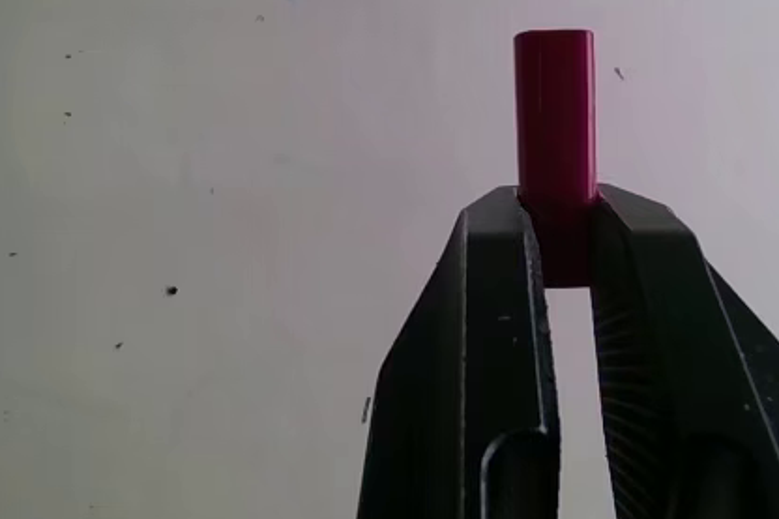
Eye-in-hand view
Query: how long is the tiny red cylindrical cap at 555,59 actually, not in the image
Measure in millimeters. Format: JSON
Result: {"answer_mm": 34}
